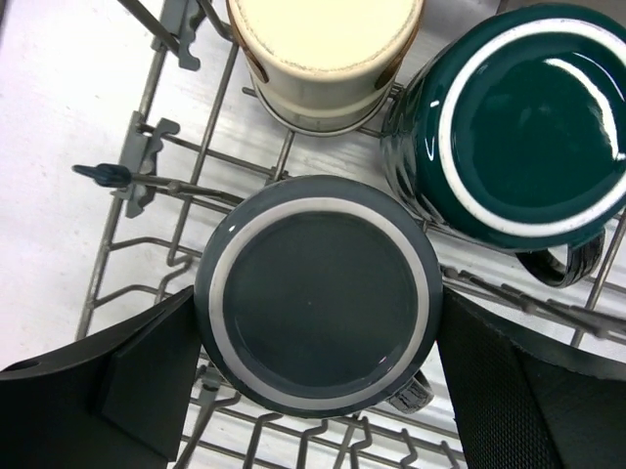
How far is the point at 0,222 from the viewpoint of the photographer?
260 mm

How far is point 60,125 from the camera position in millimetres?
252

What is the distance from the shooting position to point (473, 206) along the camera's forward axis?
129 millimetres

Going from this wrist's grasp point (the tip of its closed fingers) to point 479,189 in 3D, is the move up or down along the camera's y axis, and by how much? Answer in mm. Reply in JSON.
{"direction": "up", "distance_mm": 35}

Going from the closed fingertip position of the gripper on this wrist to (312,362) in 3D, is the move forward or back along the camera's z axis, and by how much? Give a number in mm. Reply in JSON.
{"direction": "back", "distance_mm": 24}

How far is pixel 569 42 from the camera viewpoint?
119 mm

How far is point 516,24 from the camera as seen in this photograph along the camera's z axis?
11.9cm

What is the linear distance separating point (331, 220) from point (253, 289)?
33 mm

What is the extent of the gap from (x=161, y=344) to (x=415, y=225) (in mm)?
83

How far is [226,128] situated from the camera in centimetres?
25.0

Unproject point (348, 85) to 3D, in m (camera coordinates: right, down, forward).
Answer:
(0.010, -0.054, 0.134)

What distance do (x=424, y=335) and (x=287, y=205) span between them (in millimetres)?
62

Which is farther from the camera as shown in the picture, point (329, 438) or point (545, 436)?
point (329, 438)

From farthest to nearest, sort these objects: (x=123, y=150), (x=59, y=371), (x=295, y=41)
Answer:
(x=123, y=150), (x=295, y=41), (x=59, y=371)

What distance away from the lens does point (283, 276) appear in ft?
0.404

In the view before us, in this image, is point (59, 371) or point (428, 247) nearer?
point (59, 371)

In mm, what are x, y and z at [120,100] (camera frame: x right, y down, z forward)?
(-131, -92, 250)

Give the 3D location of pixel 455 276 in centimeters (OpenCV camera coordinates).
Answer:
(7.8, 2.1, 22.3)

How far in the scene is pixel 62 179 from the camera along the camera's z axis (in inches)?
10.09

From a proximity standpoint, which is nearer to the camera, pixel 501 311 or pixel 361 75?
pixel 361 75

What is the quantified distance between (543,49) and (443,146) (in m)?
0.042

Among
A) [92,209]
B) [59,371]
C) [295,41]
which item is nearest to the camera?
[59,371]

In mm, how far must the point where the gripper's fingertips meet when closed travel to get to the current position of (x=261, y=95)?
106

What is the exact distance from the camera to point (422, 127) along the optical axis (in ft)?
0.423

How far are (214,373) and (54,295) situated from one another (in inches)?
5.44

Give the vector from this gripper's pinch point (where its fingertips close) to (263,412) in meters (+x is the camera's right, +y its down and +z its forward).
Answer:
(-0.039, 0.104, 0.122)

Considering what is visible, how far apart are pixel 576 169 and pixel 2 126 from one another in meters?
0.327
